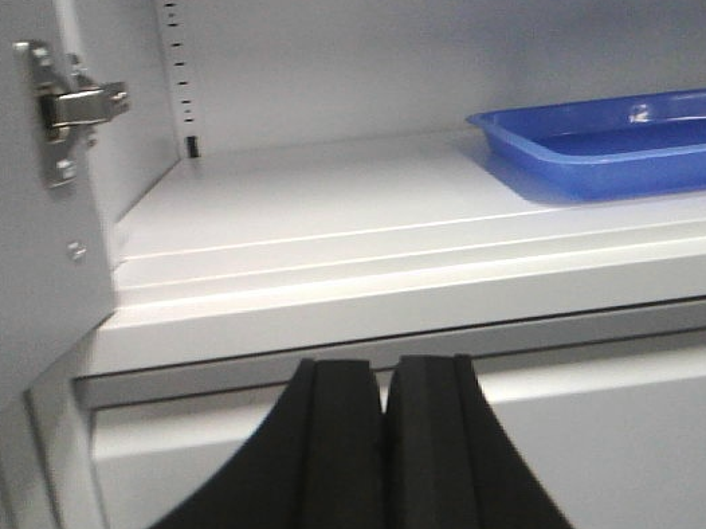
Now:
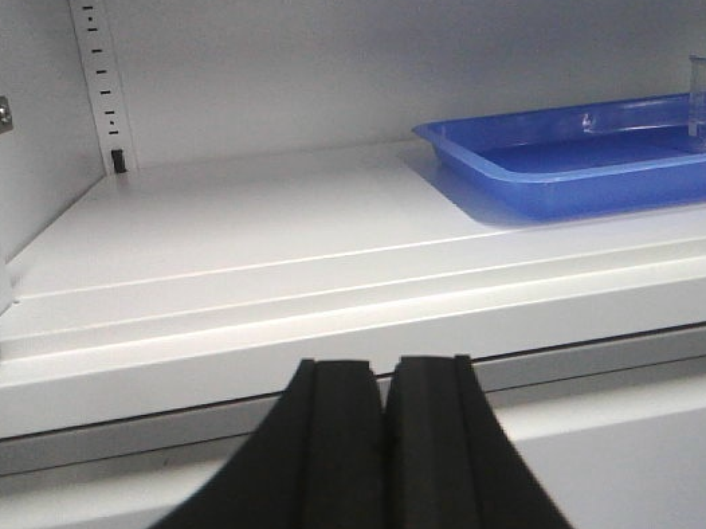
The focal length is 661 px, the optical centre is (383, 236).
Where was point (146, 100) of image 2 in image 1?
[219, 90]
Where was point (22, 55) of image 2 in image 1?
[116, 48]
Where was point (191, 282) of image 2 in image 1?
[270, 248]
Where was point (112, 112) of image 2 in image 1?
[187, 101]
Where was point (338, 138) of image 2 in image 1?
[394, 128]
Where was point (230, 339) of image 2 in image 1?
[308, 293]
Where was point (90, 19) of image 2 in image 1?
[171, 15]
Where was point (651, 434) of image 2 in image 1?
[685, 394]
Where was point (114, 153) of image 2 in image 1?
[189, 139]
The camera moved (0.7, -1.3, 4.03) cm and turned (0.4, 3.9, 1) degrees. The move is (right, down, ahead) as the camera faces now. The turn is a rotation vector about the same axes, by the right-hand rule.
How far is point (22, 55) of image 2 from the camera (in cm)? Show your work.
Same point in image 1: (116, 48)
Lens distortion: small
Corrected for the turn = (116, 48) rotated by (-0.4, -3.9, -1) degrees = (59, 52)
Parallax in x = 59 - 22 = 37 px
Pixels from centre = 59 - 383 = -324 px
Depth = (focal length * move right - pixels from centre * move ahead) / parallax = (661 * 0.7 - (-324) * 4.03) / 37 = (462.7 - (-1305.72)) / 37 = 1768.42 / 37 = 47.8 cm
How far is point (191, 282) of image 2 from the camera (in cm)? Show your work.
Same point in image 1: (270, 248)
Lens distortion: small
Corrected for the turn = (270, 248) rotated by (-0.4, -3.9, -1) degrees = (223, 255)
Parallax in x = 223 - 191 = 32 px
Pixels from centre = 223 - 383 = -160 px
Depth = (focal length * move right - pixels from centre * move ahead) / parallax = (661 * 0.7 - (-160) * 4.03) / 32 = (462.7 - (-644.8)) / 32 = 1107.5 / 32 = 34.6 cm
